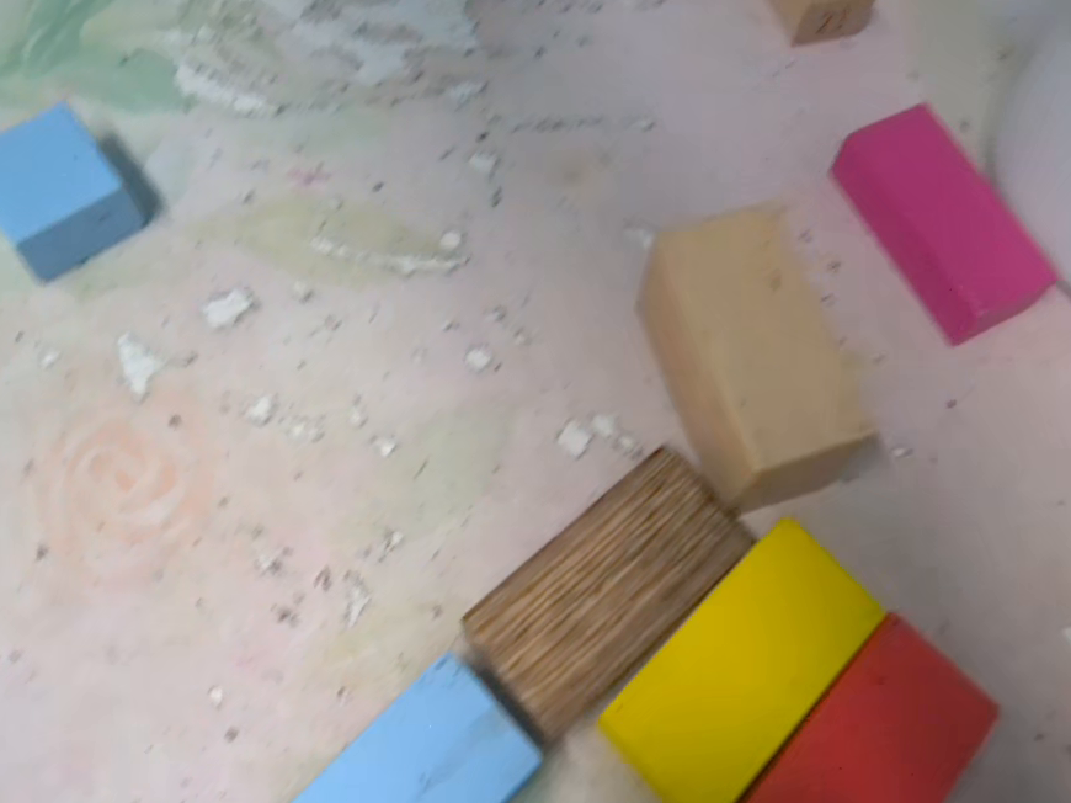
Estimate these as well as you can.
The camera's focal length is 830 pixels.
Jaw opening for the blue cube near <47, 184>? About 2.8 centimetres, judging by the image.
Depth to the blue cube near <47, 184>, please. About 19.8 centimetres.
